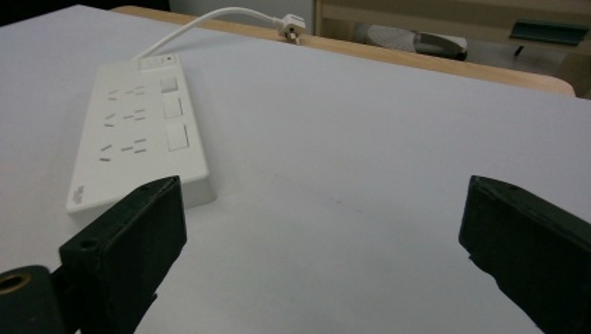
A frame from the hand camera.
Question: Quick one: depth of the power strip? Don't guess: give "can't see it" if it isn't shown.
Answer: That's 232 mm.

